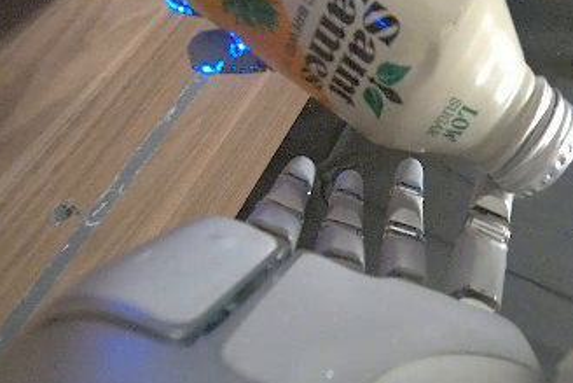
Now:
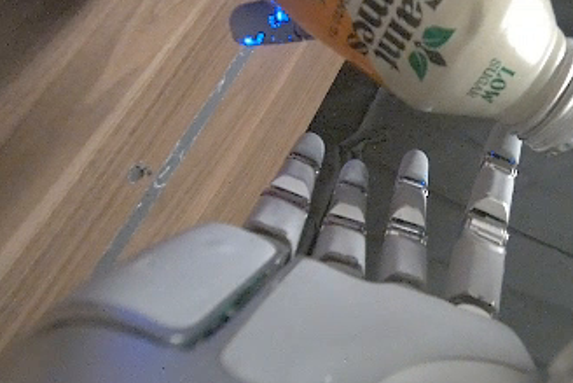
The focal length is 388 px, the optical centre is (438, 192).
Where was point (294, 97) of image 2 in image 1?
[260, 122]
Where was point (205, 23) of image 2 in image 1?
[150, 50]
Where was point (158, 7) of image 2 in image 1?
[90, 34]
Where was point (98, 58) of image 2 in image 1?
[10, 90]
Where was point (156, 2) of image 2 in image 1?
[88, 29]
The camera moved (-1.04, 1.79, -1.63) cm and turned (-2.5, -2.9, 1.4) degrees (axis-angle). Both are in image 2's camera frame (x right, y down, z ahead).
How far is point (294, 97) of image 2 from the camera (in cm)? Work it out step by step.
Match in image 1: (260, 122)
Lens distortion: small, but non-square pixels can throw off triangulation
Depth ≈ 48.7 cm
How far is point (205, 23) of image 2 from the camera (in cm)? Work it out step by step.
Match in image 1: (150, 50)
Lens distortion: small, but non-square pixels can throw off triangulation
Depth ≈ 26.9 cm
